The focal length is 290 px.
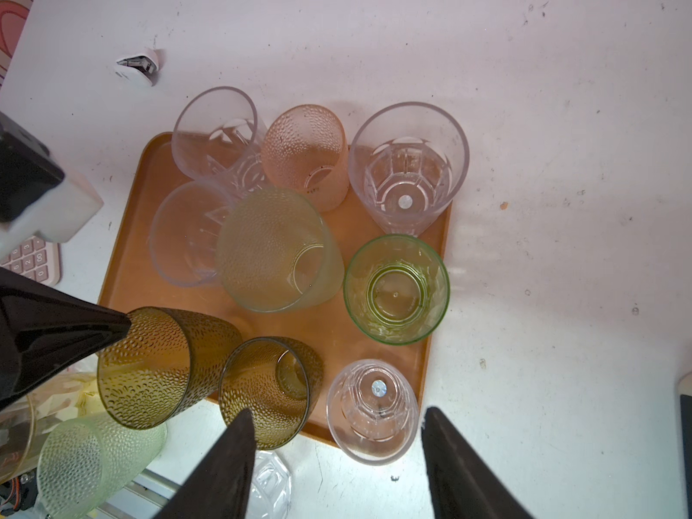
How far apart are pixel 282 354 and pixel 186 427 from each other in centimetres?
13.4

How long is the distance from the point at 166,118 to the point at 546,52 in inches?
17.63

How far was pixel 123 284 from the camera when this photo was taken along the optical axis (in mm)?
344

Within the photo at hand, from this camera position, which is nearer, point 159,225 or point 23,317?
point 23,317

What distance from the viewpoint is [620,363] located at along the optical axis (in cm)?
24.2

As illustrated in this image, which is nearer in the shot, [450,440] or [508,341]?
[450,440]

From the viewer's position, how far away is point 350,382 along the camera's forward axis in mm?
247

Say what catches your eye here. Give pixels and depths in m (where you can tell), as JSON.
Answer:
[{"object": "small clear glass", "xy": [373, 405]}, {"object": "tray", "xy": [124, 278], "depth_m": 0.345}]

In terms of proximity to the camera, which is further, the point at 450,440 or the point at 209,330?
the point at 209,330

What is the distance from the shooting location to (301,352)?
0.743 ft

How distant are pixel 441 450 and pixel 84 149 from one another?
21.81 inches

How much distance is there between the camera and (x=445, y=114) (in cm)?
20.7

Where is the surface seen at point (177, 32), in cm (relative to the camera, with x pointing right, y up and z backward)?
(-24.3, 30.6, -40.2)

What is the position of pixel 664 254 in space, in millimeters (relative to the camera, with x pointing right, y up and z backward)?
(258, 5, -249)

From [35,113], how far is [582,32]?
29.07 inches

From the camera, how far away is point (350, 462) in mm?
267

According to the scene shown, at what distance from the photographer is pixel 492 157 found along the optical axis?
28.8 centimetres

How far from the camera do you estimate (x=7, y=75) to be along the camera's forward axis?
0.47 meters
